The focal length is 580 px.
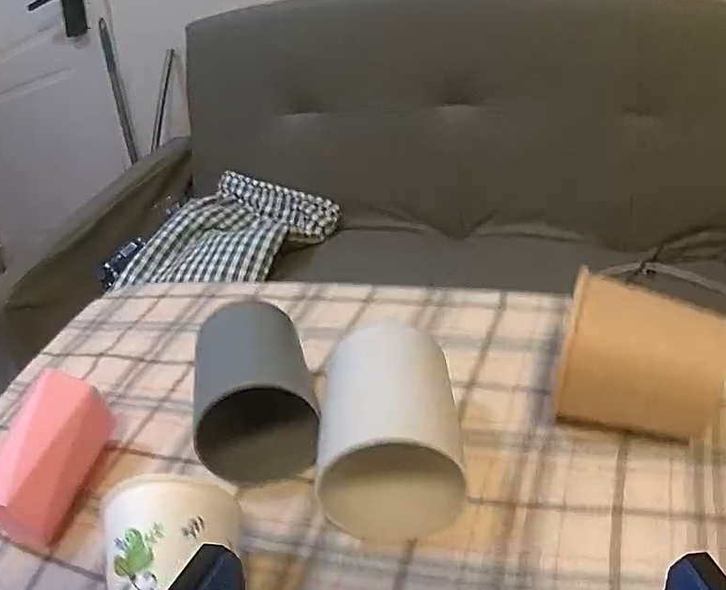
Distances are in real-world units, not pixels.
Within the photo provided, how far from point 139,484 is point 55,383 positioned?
13.5cm

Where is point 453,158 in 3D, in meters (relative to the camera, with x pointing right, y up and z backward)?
(0.145, 0.234, -0.948)

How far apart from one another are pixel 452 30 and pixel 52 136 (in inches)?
46.99

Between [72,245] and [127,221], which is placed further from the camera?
[127,221]

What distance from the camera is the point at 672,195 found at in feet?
2.685

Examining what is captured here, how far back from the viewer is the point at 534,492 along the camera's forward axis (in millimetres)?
270

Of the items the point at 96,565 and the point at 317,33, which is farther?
the point at 317,33

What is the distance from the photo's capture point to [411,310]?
1.418 feet

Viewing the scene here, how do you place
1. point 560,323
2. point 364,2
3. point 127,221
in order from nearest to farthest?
point 560,323
point 364,2
point 127,221

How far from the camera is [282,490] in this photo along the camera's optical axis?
298mm

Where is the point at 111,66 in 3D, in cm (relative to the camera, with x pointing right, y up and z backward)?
(-55.7, 51.0, -110.4)

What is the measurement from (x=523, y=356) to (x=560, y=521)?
0.447 feet

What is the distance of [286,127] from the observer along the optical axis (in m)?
1.047

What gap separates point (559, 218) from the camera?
909 mm

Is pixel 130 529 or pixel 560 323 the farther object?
pixel 560 323

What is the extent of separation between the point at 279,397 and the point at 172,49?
110.8 cm

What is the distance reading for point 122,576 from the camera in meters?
0.196

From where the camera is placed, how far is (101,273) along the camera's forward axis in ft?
3.244

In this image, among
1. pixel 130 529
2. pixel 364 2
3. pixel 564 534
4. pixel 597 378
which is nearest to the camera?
pixel 130 529

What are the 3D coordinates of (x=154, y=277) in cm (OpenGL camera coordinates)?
(-34.8, 3.8, -91.9)

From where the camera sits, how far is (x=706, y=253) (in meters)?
0.812

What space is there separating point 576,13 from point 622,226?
0.360m

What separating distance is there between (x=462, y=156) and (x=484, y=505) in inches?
29.90
